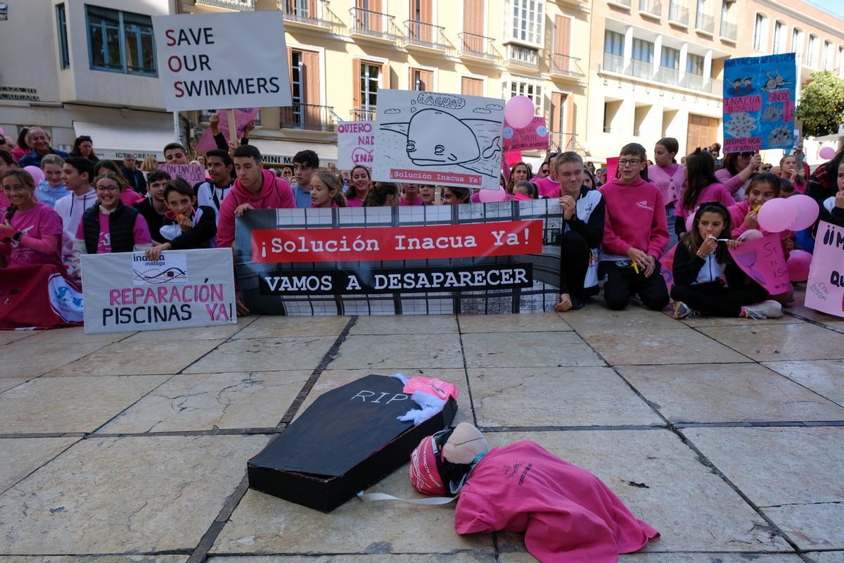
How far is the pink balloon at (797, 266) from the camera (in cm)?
549.6
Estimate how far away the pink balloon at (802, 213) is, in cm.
455.1
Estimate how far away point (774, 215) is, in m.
4.555
